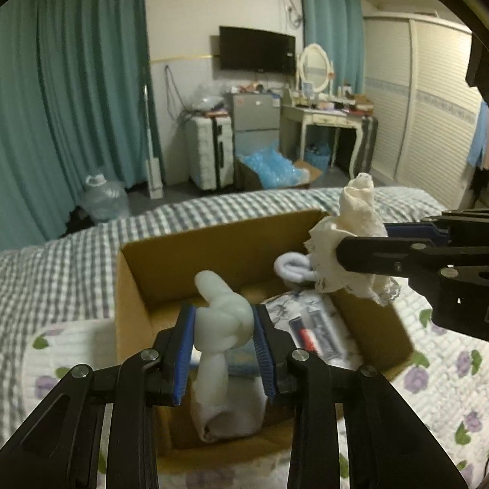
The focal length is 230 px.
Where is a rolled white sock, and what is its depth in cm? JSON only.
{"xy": [292, 267], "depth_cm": 23.8}
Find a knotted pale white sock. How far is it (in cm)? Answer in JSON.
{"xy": [223, 316], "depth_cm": 10.1}
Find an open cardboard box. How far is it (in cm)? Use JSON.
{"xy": [185, 260], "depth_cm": 23.1}
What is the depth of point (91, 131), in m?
1.550
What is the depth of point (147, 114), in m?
1.609
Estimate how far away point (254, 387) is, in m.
0.165
